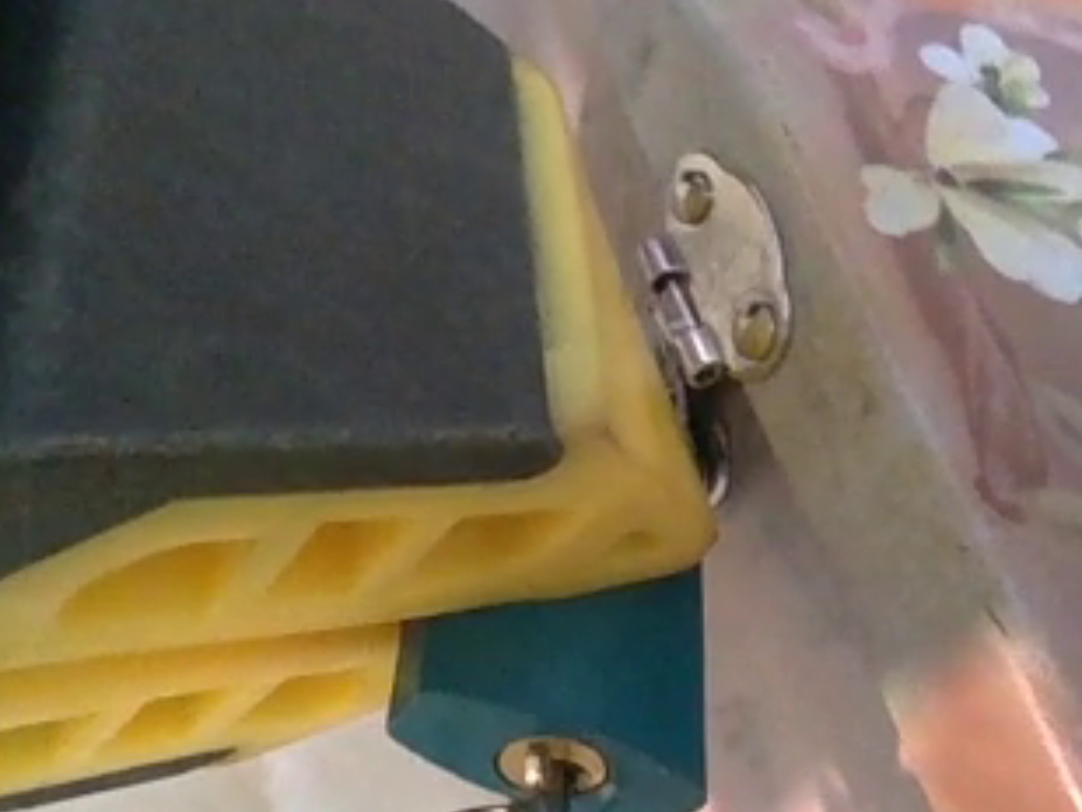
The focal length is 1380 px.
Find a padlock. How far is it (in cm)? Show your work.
Pixel: (562, 691)
Edges: (390, 707), (701, 701)
Apparent size = √((701 - 390)² + (707 - 701)²) = 311 px
Actual size ≈ 2.4 cm
Distance = focal length · actual size / apparent size = 1380 · 2.4 / 311 = 10.6 cm
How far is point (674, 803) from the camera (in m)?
0.104
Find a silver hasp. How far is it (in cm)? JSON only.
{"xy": [730, 281], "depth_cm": 11.8}
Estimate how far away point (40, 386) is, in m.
0.061
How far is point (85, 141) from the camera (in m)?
0.071
